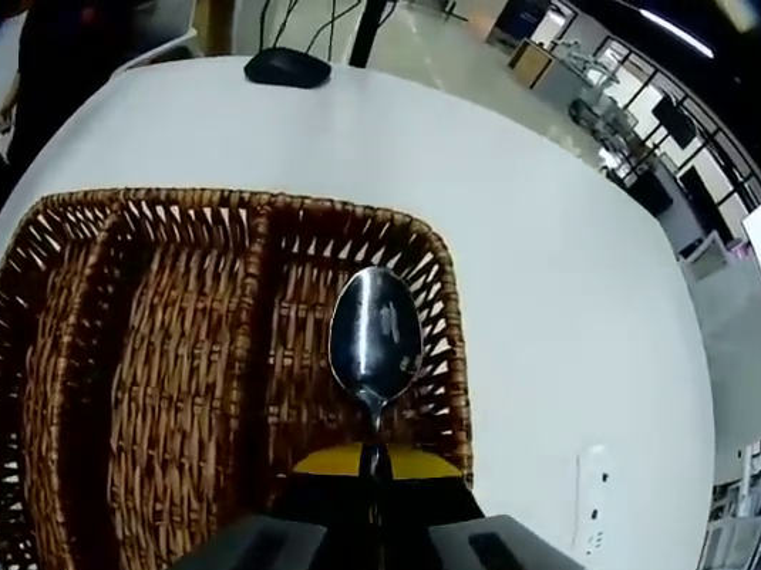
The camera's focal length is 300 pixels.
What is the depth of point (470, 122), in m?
0.311
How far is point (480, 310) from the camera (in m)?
0.194
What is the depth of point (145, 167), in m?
0.166
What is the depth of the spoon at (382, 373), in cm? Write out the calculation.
Real size ~ 3.9 cm
Endpoints: (333, 373), (417, 373)
Size in pixels = 417 - 333 = 84 px
Distance = focal length * real size / size in pixels = 300 * 3.9 / 84 = 13.9 cm
